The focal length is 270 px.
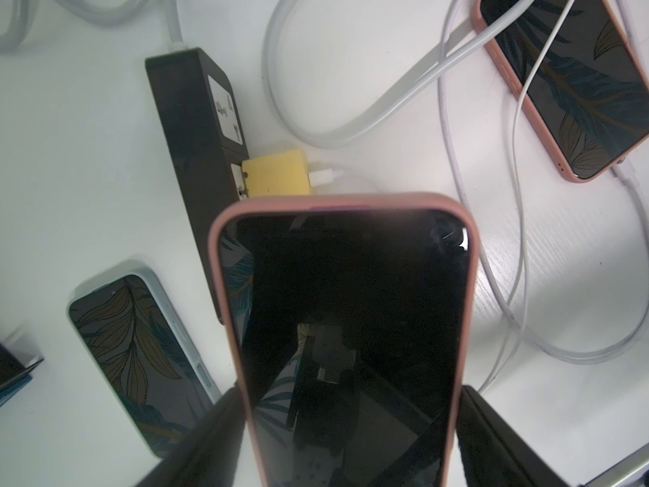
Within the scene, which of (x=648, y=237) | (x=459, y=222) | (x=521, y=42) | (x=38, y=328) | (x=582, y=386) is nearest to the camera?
(x=459, y=222)

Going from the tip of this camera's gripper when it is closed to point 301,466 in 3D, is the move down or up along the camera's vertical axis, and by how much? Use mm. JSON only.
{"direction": "down", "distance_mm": 24}

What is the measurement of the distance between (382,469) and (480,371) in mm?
174

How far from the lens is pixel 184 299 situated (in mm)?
235

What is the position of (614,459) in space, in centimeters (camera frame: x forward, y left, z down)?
(22.6, -26.5, 18.5)

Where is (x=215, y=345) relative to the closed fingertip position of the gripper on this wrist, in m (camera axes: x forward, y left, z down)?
(0.144, 0.099, 0.030)

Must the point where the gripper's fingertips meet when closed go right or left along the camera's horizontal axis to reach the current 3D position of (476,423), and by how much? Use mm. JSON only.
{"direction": "right", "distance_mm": 35}

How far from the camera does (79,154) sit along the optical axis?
224 millimetres

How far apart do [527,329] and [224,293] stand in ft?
0.808

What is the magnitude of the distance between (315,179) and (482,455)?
17.7 centimetres

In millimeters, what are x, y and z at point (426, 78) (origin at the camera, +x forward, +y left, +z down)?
(186, -73, -109)

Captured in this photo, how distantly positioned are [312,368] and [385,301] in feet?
0.102

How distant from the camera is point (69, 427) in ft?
0.861

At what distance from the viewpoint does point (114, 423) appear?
258mm

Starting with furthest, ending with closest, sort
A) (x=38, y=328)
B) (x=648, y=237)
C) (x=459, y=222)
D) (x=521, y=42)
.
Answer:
(x=38, y=328) > (x=648, y=237) > (x=521, y=42) > (x=459, y=222)

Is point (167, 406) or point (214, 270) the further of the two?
point (167, 406)

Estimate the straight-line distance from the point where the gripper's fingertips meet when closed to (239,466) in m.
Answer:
0.227

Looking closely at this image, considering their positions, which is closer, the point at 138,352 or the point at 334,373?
the point at 334,373

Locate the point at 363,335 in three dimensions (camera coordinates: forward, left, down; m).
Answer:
(0.082, -0.012, 0.026)

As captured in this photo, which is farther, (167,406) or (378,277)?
(167,406)

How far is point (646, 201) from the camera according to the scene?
0.191m

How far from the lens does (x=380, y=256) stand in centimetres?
7.5

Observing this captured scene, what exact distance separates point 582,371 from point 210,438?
29.5 centimetres

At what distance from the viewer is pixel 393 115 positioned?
0.199 m

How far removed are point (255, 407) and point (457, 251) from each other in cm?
7.8

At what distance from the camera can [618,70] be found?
6.73 inches

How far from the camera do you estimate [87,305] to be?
9.07 inches
